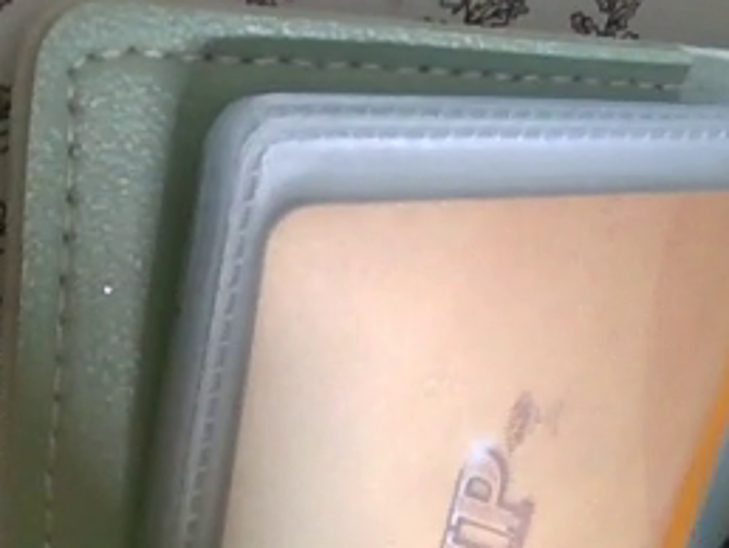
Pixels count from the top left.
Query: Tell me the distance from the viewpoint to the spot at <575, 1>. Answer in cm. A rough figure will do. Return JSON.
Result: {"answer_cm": 10}
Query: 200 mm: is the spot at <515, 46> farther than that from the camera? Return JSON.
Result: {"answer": false}
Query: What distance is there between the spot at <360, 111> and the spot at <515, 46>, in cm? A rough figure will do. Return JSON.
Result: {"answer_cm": 2}
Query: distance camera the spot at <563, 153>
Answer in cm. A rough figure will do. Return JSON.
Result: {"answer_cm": 9}
